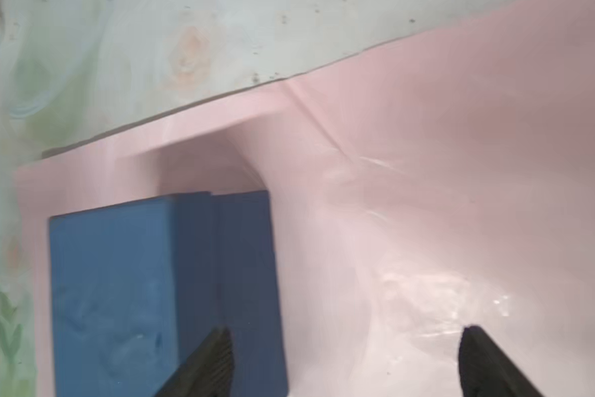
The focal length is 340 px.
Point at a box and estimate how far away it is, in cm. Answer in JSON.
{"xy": [113, 303], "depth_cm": 18.8}
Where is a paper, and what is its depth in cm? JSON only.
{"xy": [498, 146], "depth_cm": 16.7}
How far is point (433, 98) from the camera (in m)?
0.183
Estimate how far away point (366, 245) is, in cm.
19.8
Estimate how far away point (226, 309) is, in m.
0.185
